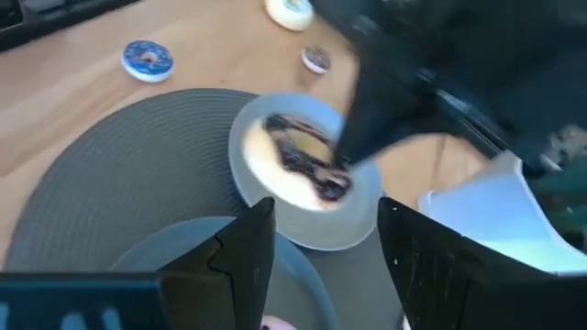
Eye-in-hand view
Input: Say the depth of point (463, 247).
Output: 0.068 metres
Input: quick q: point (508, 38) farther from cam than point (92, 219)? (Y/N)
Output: N
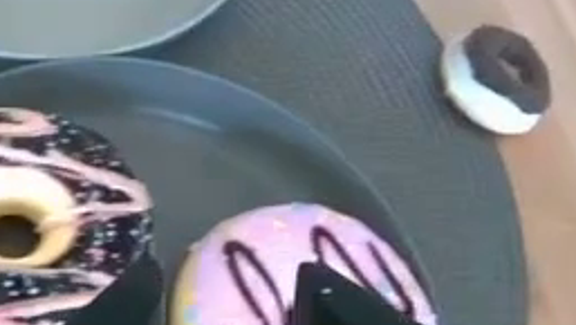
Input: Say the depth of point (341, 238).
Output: 0.232 metres
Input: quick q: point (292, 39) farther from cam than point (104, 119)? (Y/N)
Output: Y
